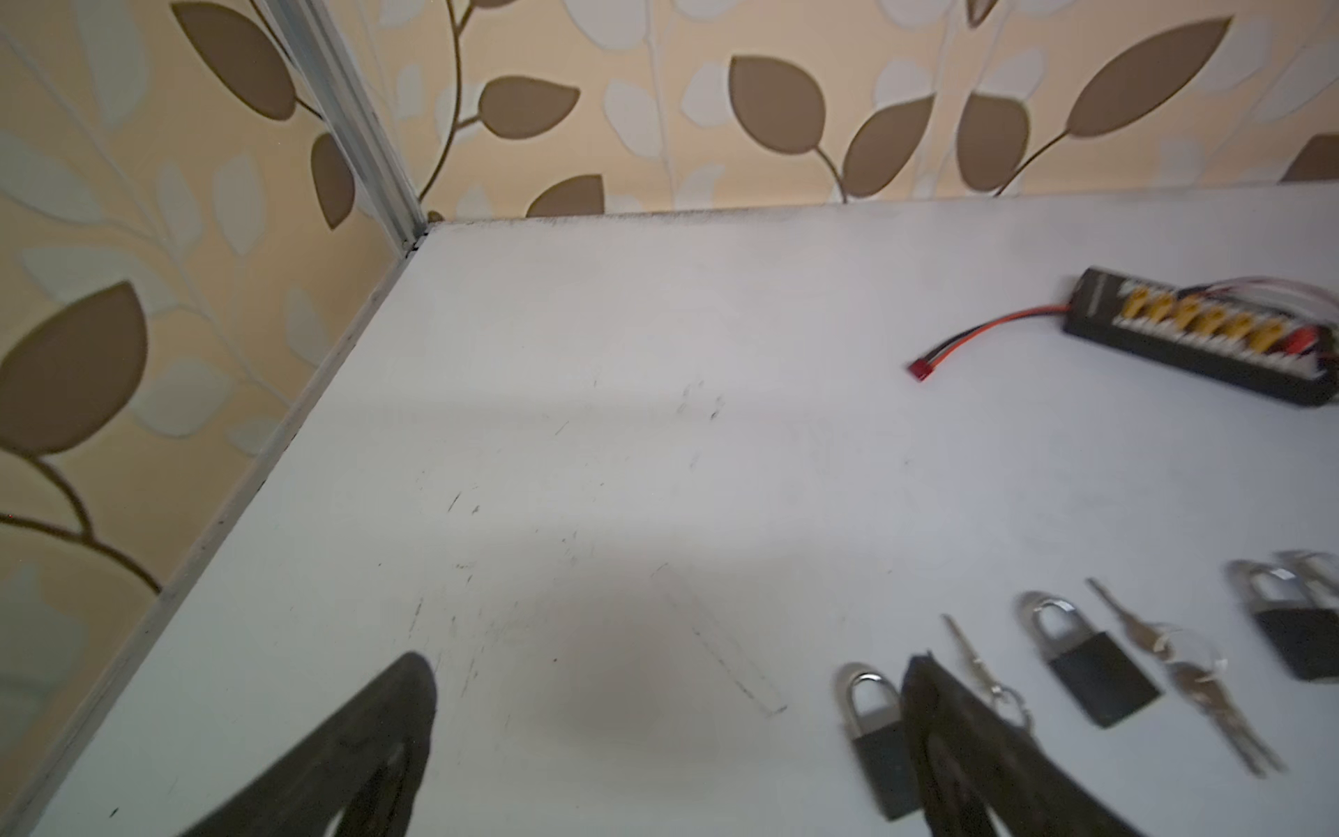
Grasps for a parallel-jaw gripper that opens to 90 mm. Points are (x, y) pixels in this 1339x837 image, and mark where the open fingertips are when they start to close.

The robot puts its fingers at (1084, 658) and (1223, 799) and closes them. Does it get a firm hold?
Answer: No

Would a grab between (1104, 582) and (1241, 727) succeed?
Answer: No

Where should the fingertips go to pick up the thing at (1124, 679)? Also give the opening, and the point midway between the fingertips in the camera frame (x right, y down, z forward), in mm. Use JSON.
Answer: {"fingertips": [[1054, 709], [1143, 655]], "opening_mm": 55, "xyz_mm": [200, 114, 215]}

